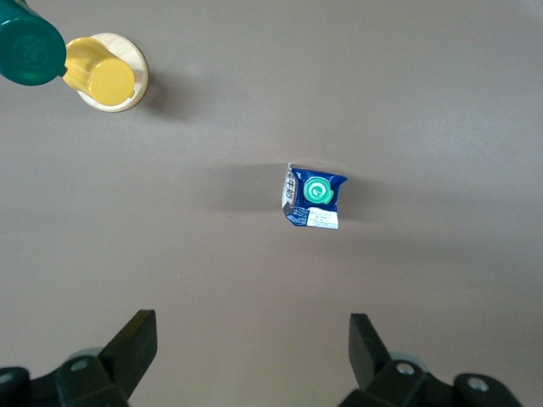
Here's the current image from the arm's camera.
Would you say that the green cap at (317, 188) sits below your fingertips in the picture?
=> No.
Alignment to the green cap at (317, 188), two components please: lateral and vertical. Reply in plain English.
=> Needs 7.0 centimetres to the right and 6.2 centimetres up to point at the green cap at (317, 188).
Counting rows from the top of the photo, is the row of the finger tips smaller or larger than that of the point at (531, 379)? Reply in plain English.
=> The row number is smaller for the finger tips.
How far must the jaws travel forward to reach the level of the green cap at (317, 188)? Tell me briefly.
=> Still 29.5 centimetres.
